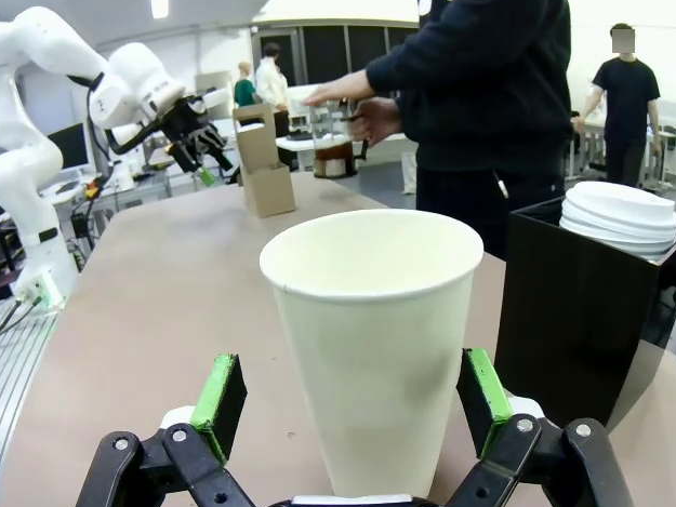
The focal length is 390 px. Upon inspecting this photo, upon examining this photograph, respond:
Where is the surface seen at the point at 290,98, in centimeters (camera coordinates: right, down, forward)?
(-62.5, -204.5, 493.0)

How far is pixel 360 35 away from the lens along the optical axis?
625.5 centimetres

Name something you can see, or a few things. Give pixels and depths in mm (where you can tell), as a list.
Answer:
- tall white paper cup [370,287]
- black square box [573,319]: 212 mm
- dark brown drink [333,160]

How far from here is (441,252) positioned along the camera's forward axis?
0.170 meters

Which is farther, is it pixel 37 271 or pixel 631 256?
pixel 37 271

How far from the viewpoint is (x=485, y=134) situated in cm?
57.7

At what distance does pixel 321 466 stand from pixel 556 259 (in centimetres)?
20.2

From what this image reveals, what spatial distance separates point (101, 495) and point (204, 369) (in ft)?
0.979

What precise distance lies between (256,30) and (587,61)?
17.639 feet

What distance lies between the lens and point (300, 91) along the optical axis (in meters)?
4.994

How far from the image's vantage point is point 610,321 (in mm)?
187

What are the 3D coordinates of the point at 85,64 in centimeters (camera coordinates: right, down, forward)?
(-56.4, -42.9, 68.5)

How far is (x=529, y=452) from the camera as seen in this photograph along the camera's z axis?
78 mm

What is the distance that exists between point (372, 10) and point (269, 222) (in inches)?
263.33

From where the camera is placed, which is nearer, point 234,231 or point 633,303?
point 633,303

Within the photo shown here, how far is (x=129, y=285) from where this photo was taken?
53.8cm

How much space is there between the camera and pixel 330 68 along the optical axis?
6.292 metres

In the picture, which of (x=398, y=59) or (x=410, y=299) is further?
(x=398, y=59)
